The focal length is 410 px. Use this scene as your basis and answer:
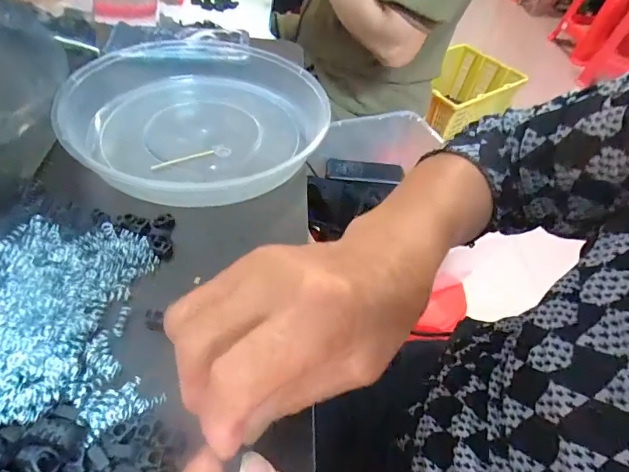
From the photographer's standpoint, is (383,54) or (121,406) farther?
(383,54)

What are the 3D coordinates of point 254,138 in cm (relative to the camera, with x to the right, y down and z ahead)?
(-6.0, -9.7, 40.5)

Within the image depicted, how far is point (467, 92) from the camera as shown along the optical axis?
1823 mm

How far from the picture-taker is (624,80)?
23.9cm

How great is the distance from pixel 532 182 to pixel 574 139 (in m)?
0.039

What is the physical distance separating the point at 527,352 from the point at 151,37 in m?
0.520

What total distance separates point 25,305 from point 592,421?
0.309m

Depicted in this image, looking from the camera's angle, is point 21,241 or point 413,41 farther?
point 413,41

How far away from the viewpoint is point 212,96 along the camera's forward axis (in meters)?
0.436

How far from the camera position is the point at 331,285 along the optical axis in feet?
0.473

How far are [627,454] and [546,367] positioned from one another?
0.051m

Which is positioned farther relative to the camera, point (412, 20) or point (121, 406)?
point (412, 20)

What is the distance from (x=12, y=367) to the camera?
0.220 meters

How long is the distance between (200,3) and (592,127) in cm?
84.0

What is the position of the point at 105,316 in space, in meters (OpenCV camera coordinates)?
(-0.131, 0.050, 0.256)

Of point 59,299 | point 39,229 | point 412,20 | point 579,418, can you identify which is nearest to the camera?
point 579,418

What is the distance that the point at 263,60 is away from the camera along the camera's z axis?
0.451m

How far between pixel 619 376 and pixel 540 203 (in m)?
0.138

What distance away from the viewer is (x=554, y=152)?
25.9 centimetres

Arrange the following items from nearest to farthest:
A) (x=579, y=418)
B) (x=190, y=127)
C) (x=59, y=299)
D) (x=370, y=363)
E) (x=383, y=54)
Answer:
(x=370, y=363)
(x=579, y=418)
(x=59, y=299)
(x=190, y=127)
(x=383, y=54)

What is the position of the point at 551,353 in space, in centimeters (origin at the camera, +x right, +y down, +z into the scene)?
(12.8, 6.3, 22.1)

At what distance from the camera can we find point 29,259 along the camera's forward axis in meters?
0.266

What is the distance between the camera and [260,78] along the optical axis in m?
0.461
